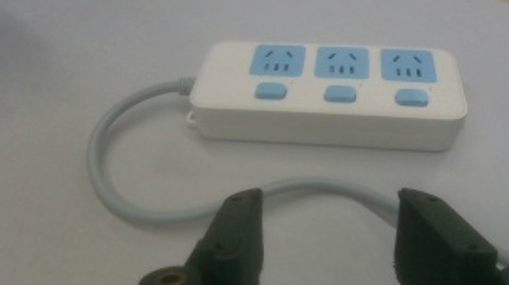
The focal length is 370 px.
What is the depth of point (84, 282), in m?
0.18
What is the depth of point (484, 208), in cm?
20.5
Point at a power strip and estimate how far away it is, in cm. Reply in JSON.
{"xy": [309, 94], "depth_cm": 22.1}
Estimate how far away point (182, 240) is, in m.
0.20
